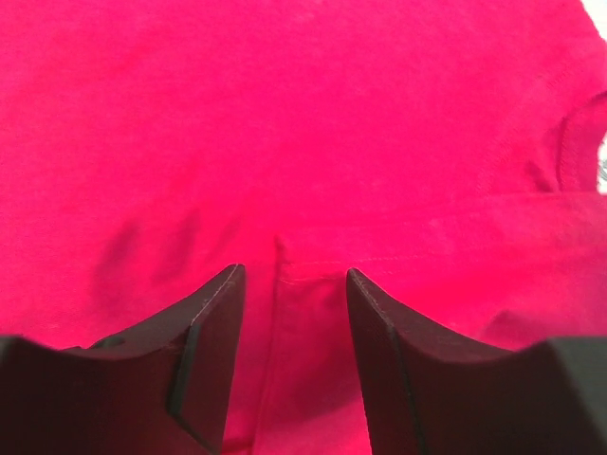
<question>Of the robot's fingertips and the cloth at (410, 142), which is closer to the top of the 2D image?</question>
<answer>The cloth at (410, 142) is closer to the top edge than the robot's fingertips.</answer>
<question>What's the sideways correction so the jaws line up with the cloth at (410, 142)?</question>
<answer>About 2.1 inches right, I think.</answer>
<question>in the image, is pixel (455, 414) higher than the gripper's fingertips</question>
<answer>No.</answer>
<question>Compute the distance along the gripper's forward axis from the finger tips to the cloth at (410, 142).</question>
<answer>2.2 inches along the approach axis.</answer>
